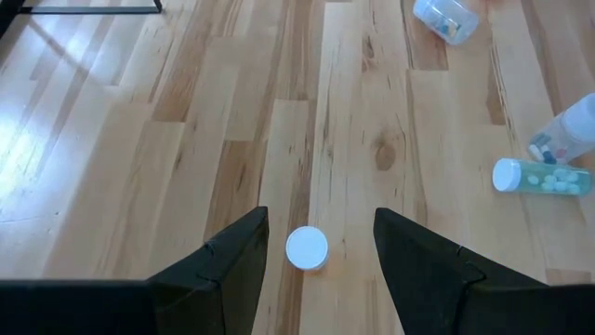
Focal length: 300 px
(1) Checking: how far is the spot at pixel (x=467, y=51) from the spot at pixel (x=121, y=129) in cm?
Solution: 36.7 centimetres
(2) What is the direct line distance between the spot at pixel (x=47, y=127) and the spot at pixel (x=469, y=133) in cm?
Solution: 42.4 centimetres
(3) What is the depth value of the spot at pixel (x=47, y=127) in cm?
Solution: 31.5 centimetres
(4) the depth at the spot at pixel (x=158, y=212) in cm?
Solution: 26.9 centimetres
